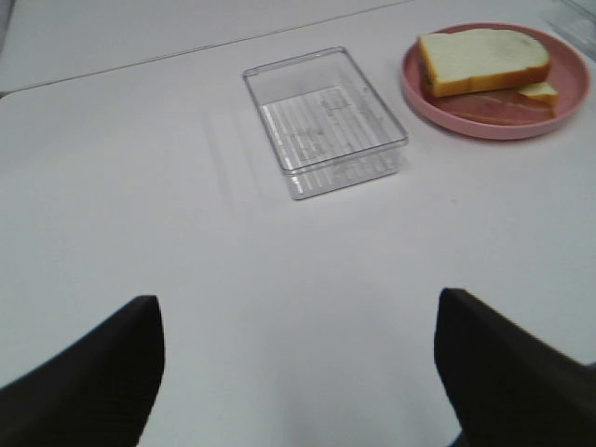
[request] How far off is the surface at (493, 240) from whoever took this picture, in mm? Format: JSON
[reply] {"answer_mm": 425}
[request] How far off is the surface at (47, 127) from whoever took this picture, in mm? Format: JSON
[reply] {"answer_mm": 598}
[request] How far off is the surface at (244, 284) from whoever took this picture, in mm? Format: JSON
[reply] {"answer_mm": 417}
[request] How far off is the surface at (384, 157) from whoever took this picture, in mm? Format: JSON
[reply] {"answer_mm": 468}
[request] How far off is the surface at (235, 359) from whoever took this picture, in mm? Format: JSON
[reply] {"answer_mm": 372}
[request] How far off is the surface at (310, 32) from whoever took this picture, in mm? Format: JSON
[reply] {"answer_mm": 696}
